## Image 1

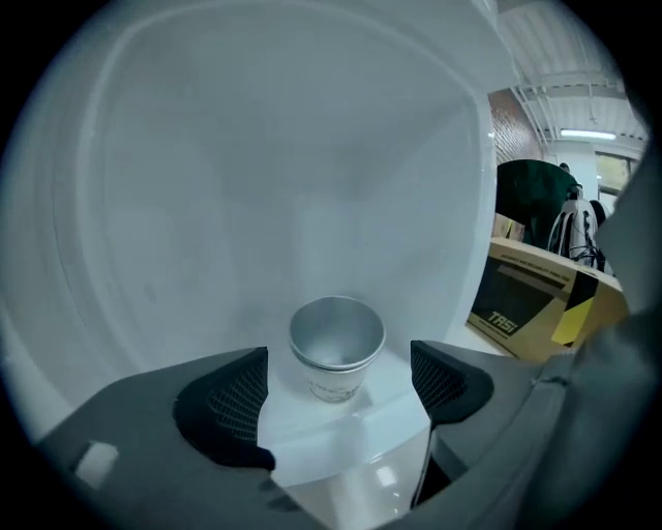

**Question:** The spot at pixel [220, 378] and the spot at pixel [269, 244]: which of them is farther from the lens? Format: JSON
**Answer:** {"result": "spot at pixel [269, 244]"}

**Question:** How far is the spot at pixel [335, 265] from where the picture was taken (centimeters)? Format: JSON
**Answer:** {"result_cm": 23.7}

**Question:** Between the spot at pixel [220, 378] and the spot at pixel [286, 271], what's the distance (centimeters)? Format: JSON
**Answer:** {"result_cm": 17.5}

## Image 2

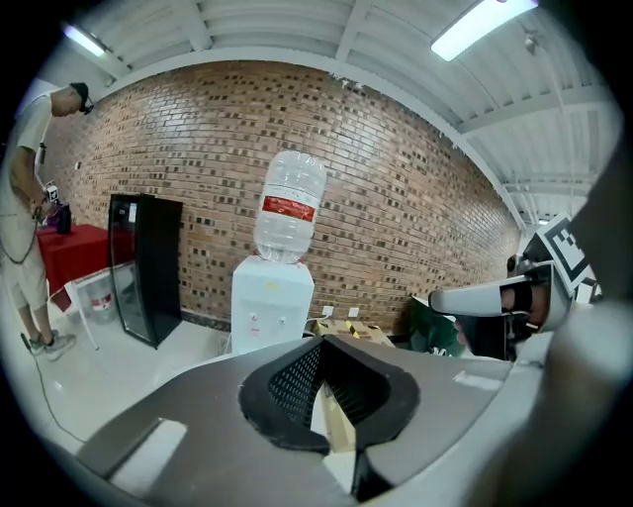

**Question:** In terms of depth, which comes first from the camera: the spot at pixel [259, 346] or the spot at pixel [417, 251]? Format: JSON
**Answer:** {"result": "spot at pixel [259, 346]"}

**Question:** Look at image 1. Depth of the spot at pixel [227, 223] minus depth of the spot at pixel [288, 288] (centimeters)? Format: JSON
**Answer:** {"result_cm": -5.6}

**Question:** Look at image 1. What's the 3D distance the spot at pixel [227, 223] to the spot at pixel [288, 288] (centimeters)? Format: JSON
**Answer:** {"result_cm": 12.0}

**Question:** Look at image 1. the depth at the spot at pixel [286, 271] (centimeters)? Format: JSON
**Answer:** {"result_cm": 21.3}

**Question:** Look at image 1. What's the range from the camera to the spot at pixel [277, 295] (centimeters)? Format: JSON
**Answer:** {"result_cm": 21.9}

